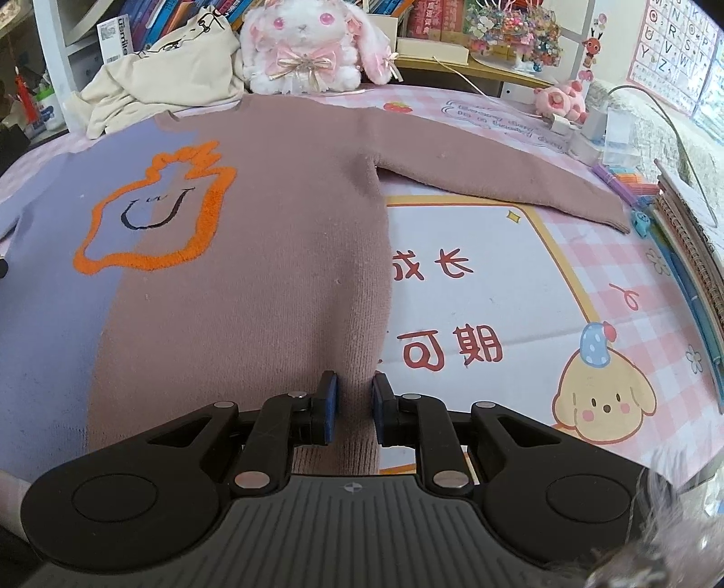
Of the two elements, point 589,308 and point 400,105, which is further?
point 400,105

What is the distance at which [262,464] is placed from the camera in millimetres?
61

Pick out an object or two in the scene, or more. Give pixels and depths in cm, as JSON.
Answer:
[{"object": "small pink toy", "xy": [560, 97], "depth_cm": 38.3}, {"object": "brown sleeve", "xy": [497, 176], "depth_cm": 28.8}]

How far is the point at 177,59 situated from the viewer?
1.202ft

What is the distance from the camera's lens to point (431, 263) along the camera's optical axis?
22.4 centimetres

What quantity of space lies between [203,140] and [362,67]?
0.247m

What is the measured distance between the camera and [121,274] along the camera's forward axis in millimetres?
199

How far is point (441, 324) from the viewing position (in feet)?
0.642

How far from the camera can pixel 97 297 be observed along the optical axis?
187 mm

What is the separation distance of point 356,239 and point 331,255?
0.067 ft

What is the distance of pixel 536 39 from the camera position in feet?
1.291

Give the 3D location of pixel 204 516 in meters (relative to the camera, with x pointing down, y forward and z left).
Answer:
(0.036, 0.044, 0.024)

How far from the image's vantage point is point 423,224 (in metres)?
0.247

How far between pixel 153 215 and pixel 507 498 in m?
0.286

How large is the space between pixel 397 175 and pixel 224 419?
261 millimetres

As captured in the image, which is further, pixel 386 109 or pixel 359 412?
pixel 386 109

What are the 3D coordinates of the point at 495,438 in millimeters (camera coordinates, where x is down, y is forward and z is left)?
(32, 69, -34)

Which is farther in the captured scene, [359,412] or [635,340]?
[635,340]
